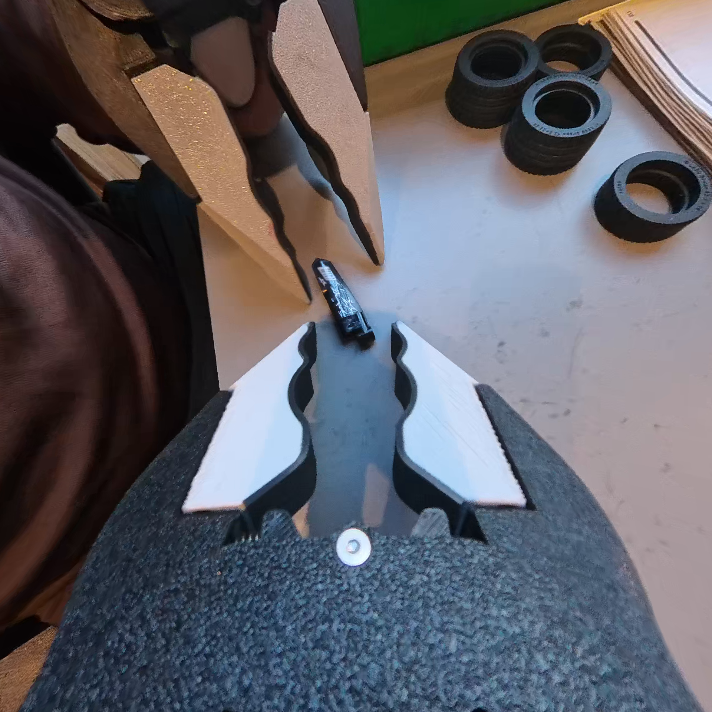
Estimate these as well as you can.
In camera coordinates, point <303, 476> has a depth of 2.8 in.
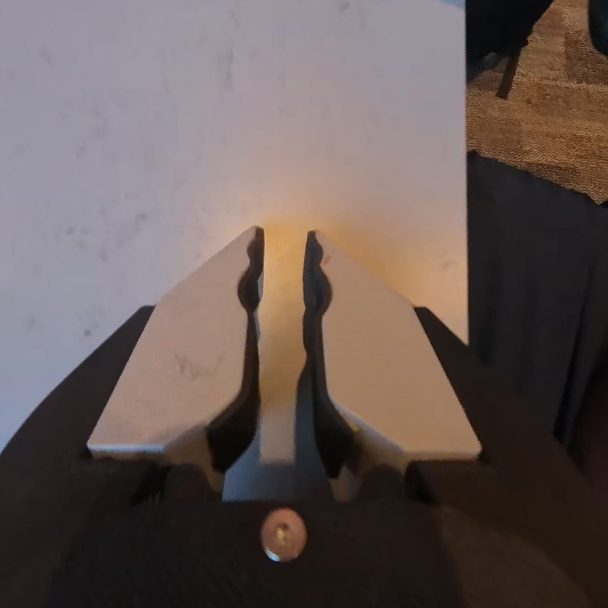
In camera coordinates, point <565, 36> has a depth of 39.7 in.
